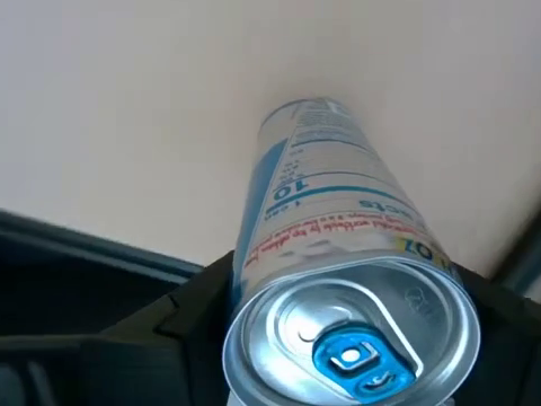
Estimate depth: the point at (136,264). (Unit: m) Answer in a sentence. The depth is 0.221 m.
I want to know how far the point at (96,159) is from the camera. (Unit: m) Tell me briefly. Approximately 0.208 m.
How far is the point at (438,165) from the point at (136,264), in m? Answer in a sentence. I get 0.179 m.
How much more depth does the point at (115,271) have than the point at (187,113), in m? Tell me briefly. By about 0.033 m.
